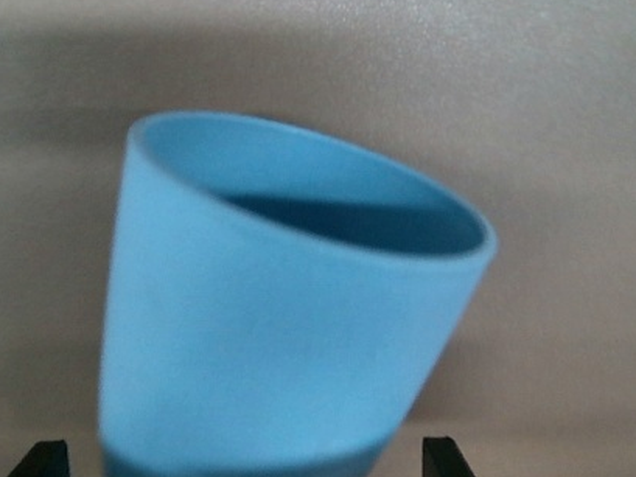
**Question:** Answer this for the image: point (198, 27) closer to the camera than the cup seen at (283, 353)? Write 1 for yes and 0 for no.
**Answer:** 0

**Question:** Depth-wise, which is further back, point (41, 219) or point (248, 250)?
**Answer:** Point (41, 219)

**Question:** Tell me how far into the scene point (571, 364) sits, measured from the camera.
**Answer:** Around 18.1 cm

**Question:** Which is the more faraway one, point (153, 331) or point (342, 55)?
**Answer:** Point (342, 55)

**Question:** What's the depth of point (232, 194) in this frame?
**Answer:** Around 14.8 cm

